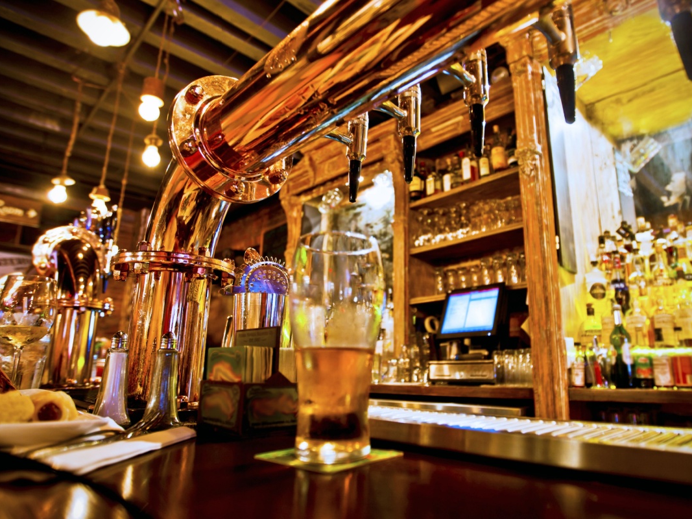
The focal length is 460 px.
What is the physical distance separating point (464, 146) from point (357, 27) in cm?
274

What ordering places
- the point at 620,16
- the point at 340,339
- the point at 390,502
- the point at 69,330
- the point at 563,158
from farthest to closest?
the point at 563,158 → the point at 620,16 → the point at 69,330 → the point at 340,339 → the point at 390,502

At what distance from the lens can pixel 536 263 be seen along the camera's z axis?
2.22 meters

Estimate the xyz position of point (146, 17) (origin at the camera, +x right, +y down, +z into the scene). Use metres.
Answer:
(-1.36, -1.65, 3.16)

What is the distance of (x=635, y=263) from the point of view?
231cm

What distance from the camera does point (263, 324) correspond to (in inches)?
35.2

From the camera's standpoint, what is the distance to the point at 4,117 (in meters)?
4.57

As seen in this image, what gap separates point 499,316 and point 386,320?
3.41 feet

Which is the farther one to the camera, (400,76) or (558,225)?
(558,225)

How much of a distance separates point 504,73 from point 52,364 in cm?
263

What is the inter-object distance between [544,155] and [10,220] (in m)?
6.34

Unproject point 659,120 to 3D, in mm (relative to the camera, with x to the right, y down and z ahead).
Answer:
(1775, -784, 2595)

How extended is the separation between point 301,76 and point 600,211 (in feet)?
8.18

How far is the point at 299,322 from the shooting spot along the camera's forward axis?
20.6 inches

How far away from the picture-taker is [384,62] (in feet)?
1.85

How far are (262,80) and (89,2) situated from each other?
3.15 meters

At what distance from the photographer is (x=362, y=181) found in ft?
11.5

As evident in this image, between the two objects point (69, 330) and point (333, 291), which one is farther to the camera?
point (69, 330)

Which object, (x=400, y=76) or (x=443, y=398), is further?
(x=443, y=398)

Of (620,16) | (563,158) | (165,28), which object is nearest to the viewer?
(620,16)

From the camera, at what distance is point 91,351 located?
4.88ft

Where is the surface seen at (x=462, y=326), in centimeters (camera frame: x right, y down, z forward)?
(65, 37, 254)

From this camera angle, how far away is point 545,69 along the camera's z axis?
2.51 metres
